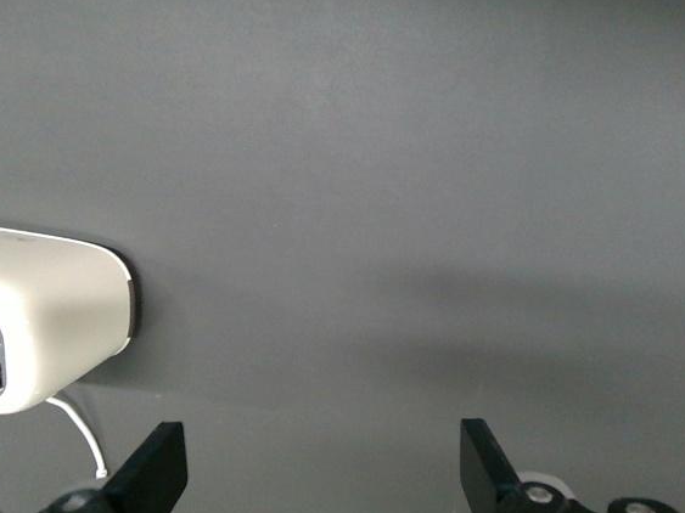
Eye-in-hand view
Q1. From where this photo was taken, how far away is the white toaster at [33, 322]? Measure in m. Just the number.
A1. 0.397

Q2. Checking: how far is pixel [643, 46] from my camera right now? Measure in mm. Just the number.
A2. 428

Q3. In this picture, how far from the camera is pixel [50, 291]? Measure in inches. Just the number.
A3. 16.5

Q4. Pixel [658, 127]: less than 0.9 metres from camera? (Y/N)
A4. Y

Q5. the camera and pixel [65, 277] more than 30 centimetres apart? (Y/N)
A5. Y

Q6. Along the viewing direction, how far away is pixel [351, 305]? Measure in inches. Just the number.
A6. 20.3

